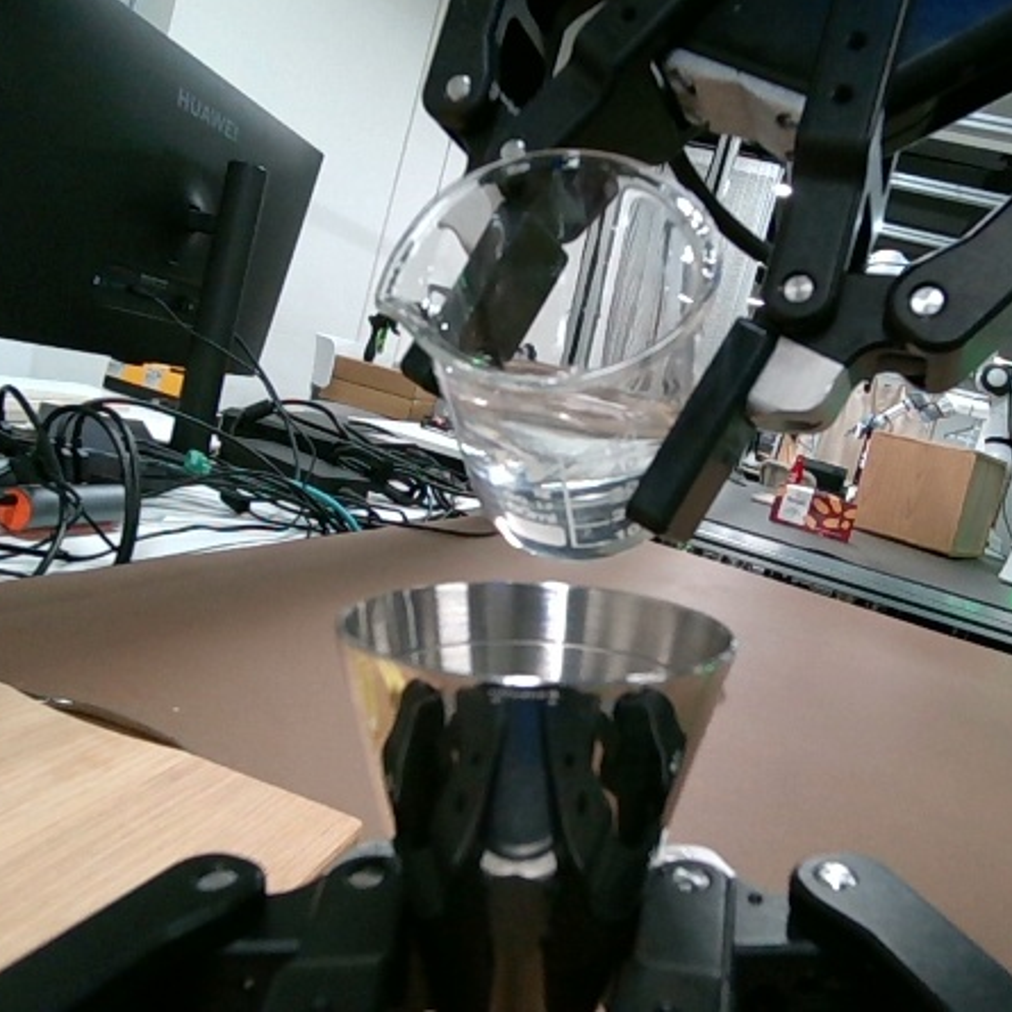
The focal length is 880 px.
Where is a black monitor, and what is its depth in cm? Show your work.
Pixel: (112, 203)
Endpoints: (54, 344), (159, 32)
Size in the image = √((159 - 54)² + (344 - 32)²) = 329 px
True size ≈ 31.2 cm
Distance = focal length · true size / size in the image = 880 · 31.2 / 329 = 83.5 cm
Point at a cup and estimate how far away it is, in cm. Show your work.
Pixel: (551, 285)
Endpoints: (493, 165), (648, 464)
Size in the image = √((648 - 493)² + (464 - 165)²) = 337 px
True size ≈ 6.4 cm
Distance = focal length · true size / size in the image = 880 · 6.4 / 337 = 16.7 cm
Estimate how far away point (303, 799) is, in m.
0.326
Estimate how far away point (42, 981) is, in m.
0.088
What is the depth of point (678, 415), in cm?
16.5
